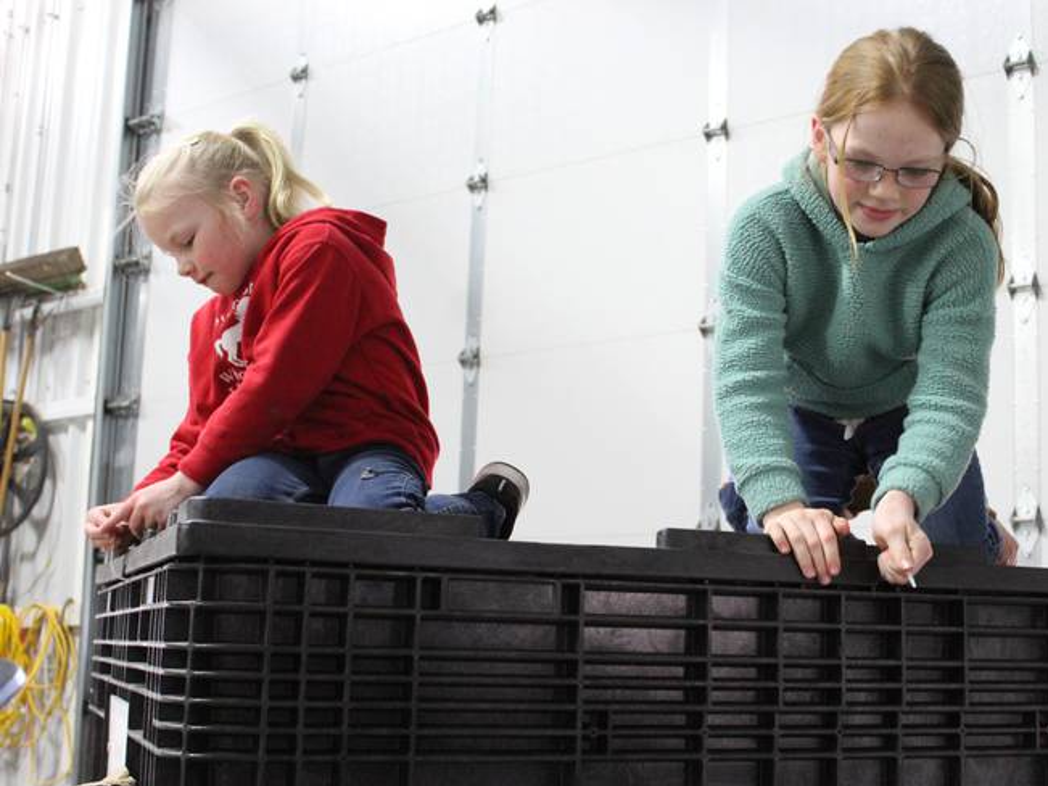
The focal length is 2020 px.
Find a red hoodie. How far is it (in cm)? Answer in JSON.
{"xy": [303, 356], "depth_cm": 259.8}
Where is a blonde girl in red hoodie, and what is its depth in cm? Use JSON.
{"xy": [288, 350], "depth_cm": 259.3}
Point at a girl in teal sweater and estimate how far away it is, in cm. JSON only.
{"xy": [865, 322], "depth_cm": 248.5}
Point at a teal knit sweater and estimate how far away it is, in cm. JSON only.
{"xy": [854, 335], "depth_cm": 249.9}
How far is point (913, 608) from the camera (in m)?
2.05
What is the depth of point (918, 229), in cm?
242.6
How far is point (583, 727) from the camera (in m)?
1.93
